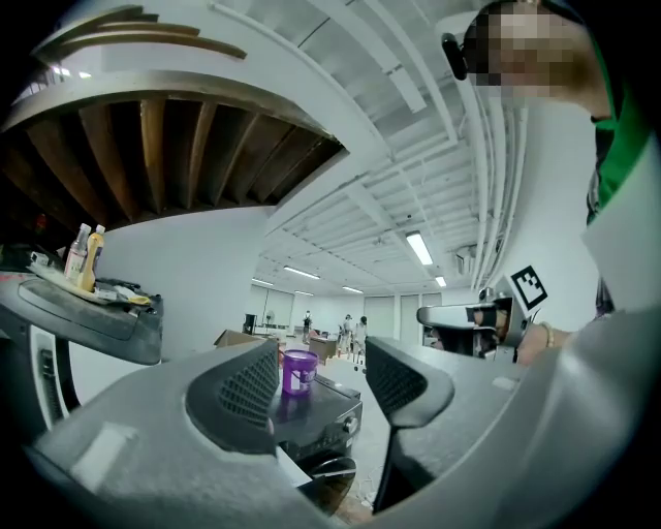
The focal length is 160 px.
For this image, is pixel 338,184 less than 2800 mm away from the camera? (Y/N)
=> Y
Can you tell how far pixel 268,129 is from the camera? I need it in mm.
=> 806
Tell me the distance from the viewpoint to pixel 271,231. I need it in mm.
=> 2446
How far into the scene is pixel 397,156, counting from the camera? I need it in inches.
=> 42.1
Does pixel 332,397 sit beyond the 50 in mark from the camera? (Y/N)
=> N
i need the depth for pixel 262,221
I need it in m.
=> 1.928
